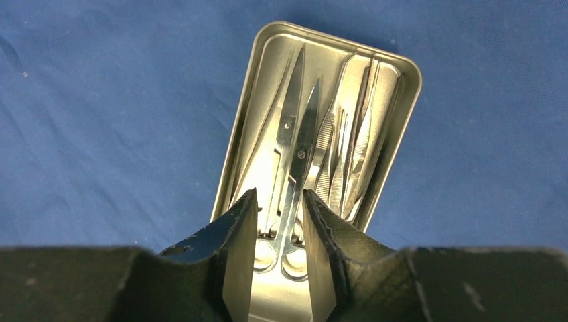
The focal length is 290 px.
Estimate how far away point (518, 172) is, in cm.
17.5
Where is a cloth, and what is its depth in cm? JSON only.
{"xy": [123, 70], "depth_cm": 17.8}
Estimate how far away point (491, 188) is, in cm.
17.8
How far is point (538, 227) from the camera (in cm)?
18.2
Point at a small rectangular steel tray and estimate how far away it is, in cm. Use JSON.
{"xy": [332, 88], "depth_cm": 17.0}
